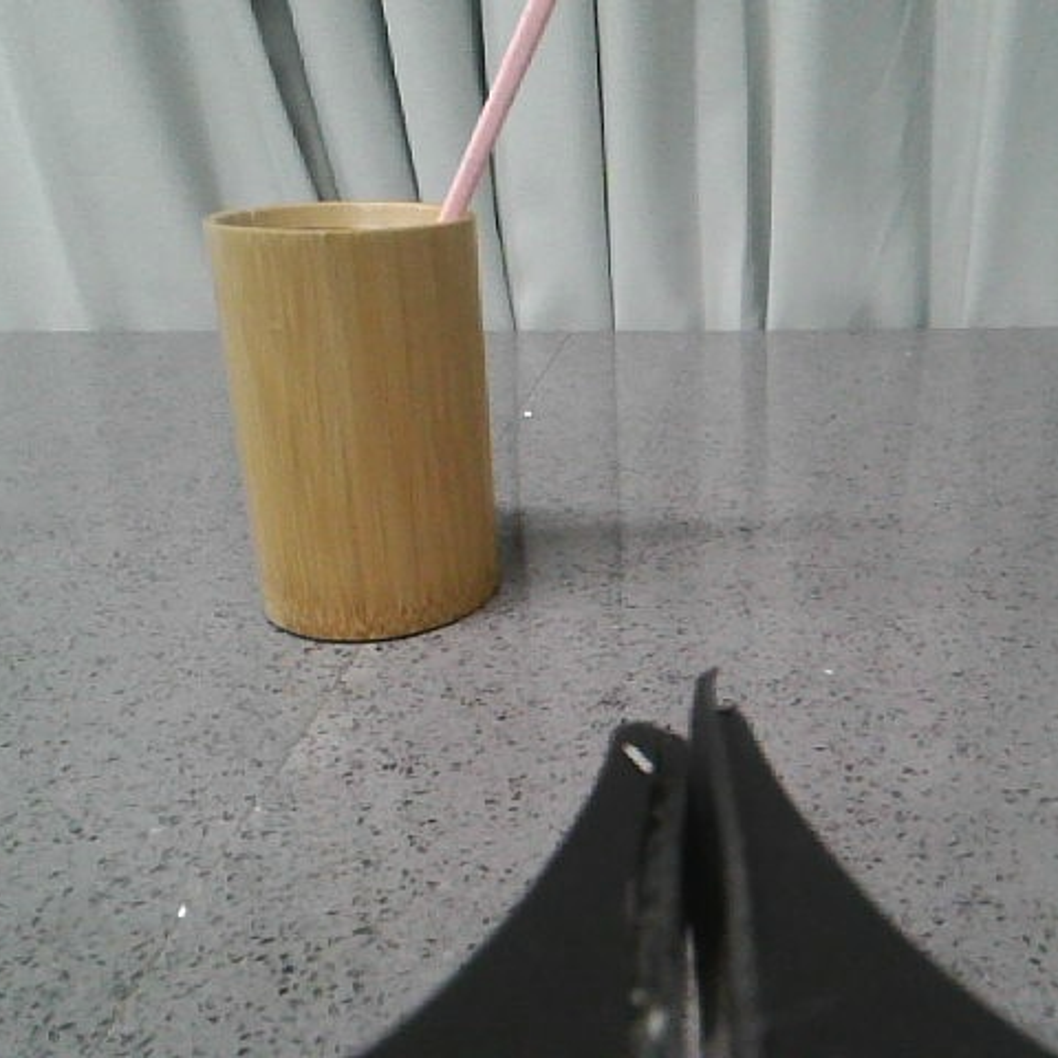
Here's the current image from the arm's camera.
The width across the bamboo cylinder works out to 76 mm.
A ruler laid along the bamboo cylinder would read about 149 mm.
